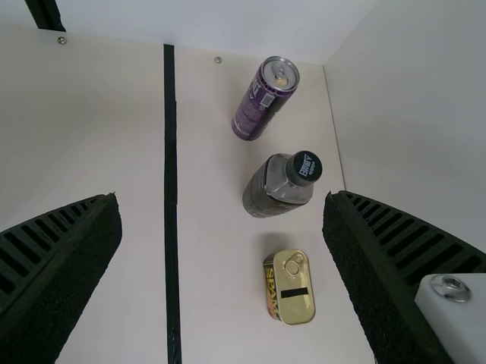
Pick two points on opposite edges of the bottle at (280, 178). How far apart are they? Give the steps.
Real size: about 7.2 cm
Edge pixels: (271, 156), (292, 208)
Size in the image = sqrt((292 - 271)^2 + (208 - 156)^2) = 56 px
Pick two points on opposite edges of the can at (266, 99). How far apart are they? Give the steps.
Real size: about 5.2 cm
Edge pixels: (248, 90), (280, 107)
Size in the image = sqrt((280 - 248)^2 + (107 - 90)^2) = 36 px
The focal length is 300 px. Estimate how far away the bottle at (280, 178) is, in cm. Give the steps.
Distance = focal length * real size / size in the image = 300 * 7.2 / 56 = 38.6 cm
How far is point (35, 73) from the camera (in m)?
0.448
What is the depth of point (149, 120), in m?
0.478
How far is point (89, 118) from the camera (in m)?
0.451
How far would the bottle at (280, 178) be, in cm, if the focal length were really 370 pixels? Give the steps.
Distance = focal length * real size / size in the image = 370 * 7.2 / 56 = 47.6 cm
